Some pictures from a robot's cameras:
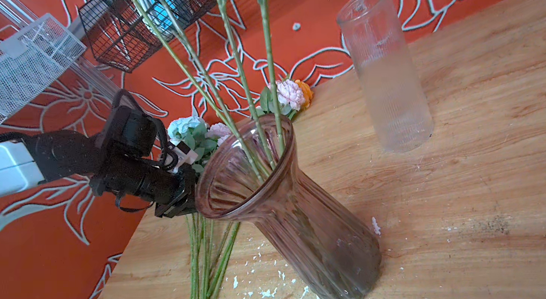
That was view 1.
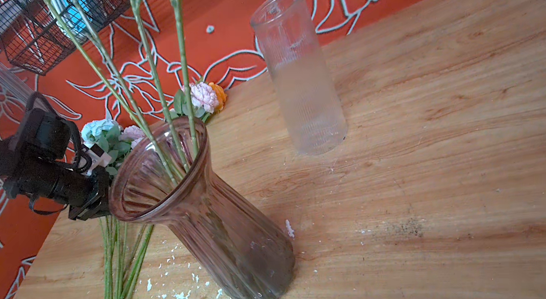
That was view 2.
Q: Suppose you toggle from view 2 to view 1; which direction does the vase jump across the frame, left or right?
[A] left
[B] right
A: B
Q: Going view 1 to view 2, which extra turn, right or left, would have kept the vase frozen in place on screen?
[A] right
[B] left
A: B
